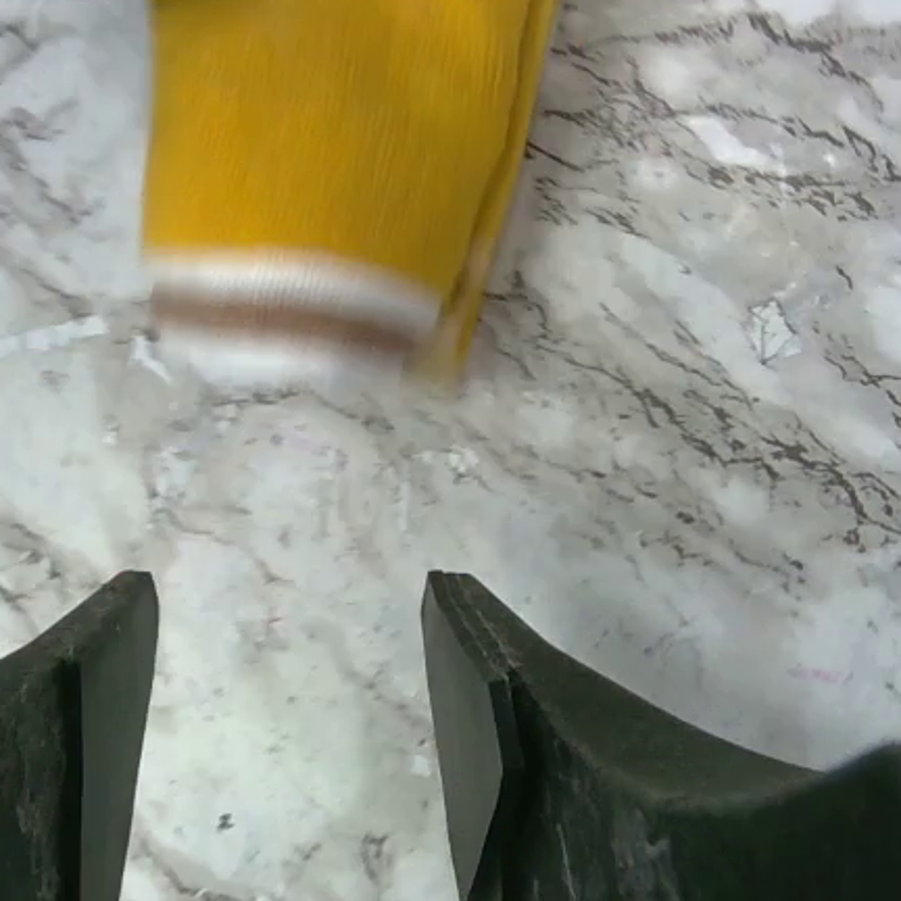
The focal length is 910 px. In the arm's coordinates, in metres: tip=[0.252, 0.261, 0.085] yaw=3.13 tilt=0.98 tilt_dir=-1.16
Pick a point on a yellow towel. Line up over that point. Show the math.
Yellow towel: pixel (343, 76)
Spot straight below the gripper: (457, 552)
Offset right in the picture: about 0.004 m
Offset up in the picture: about 0.087 m
Picture right, in the arm's axes = (cos(yaw), sin(yaw)) = (cos(3.13), sin(3.13)) = (-1.000, 0.012)
Picture up, in the arm's axes = (-sin(yaw), cos(yaw)) = (-0.012, -1.000)
Move = offset right * picture right + offset up * picture up = 0.004 * (-1.000, 0.012) + 0.087 * (-0.012, -1.000) = (-0.005, -0.087) m
Target = tip + move = (0.252, 0.261) + (-0.005, -0.087) = (0.247, 0.174) m
Length of the move = sqrt((-0.005)^2 + (-0.087)^2) = 0.087 m
Lined up before the move (within 0.02 m)? 0.087 >= 0.02, so no
